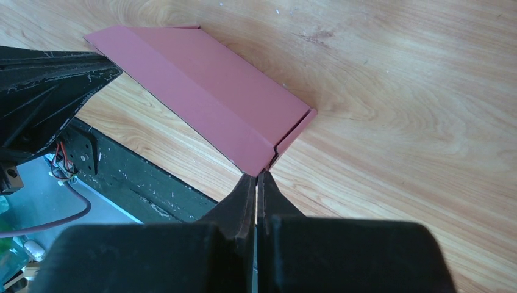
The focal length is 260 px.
Question: left/right distance from the fingertips to the box located at (213, 91)
A rough figure will do.
Answer: 2 centimetres left

Question: camera to the box located at (213, 91) distance pls
A rough figure will do.
Answer: approximately 16 centimetres

